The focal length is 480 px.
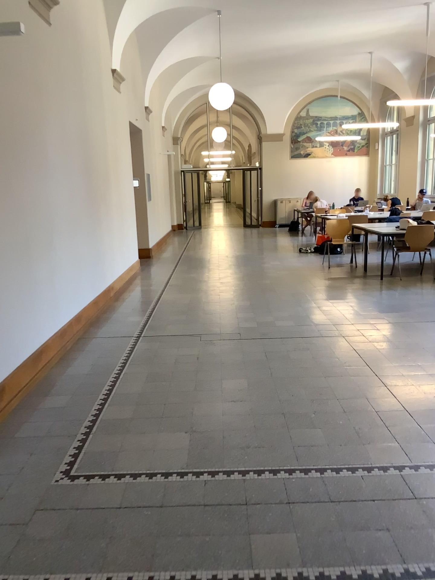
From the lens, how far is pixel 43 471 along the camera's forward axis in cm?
258

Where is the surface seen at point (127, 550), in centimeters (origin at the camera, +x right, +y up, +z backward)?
(-37, -111, -199)

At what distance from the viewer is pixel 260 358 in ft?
13.7

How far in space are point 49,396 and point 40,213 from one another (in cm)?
154

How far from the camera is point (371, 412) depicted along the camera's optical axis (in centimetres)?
313

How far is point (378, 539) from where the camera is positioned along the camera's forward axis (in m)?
2.02

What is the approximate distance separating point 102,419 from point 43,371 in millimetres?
1017

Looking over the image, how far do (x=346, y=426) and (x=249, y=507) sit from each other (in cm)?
99

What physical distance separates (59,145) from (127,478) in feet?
11.0

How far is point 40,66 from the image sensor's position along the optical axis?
13.8 feet

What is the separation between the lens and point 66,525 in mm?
2154

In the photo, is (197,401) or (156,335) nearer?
(197,401)

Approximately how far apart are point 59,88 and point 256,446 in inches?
153

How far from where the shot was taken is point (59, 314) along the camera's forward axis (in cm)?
444

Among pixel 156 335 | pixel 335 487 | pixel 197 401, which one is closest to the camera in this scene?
pixel 335 487

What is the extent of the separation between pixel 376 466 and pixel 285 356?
68.0 inches

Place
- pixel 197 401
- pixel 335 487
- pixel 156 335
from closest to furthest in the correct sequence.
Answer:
pixel 335 487, pixel 197 401, pixel 156 335

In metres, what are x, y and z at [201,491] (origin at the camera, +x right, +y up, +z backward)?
(-0.07, -1.02, -2.36)

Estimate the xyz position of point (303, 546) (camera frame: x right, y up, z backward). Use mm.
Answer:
(359, -1083, -1980)

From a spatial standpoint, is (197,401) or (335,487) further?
(197,401)

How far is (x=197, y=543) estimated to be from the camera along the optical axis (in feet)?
6.63

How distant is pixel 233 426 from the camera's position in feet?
9.84
